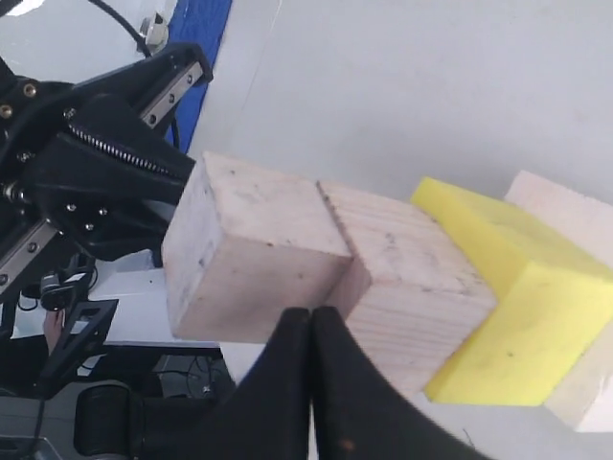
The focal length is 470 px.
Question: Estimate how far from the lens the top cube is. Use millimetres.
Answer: 122

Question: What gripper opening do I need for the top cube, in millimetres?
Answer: 57

